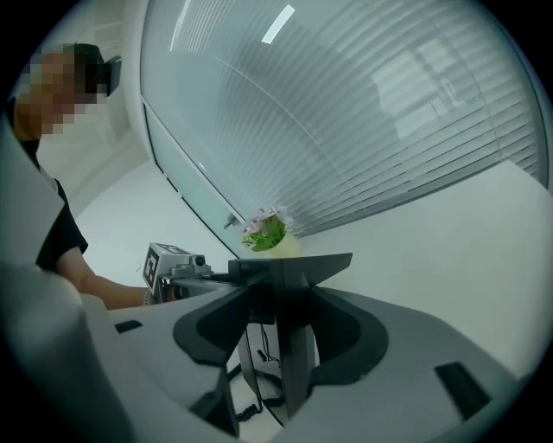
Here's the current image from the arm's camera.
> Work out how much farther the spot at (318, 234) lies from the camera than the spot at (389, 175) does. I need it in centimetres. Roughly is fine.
19 cm
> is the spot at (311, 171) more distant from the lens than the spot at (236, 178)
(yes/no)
No
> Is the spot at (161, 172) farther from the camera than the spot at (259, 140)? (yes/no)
Yes
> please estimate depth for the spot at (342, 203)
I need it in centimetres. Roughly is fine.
36 cm
